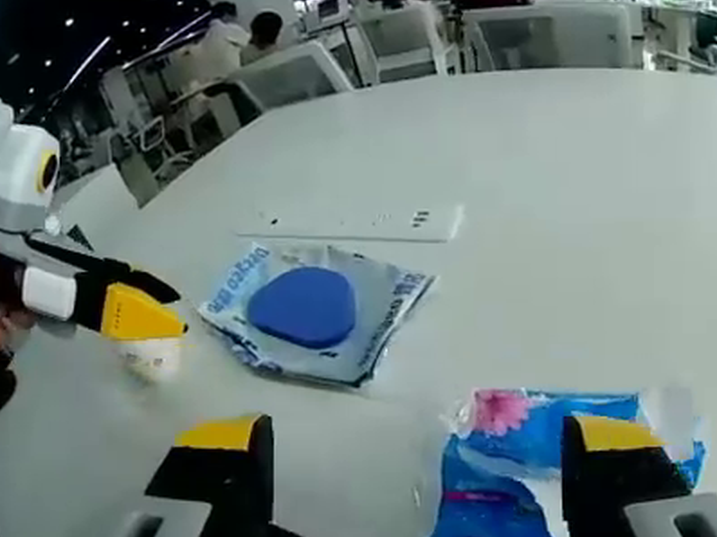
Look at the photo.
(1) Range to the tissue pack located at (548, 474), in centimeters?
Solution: 14.6 centimeters.
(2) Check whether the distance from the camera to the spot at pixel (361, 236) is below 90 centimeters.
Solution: Yes.
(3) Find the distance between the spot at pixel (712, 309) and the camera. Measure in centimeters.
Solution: 18.7 centimeters.
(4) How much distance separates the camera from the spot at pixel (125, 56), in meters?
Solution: 4.051 meters.
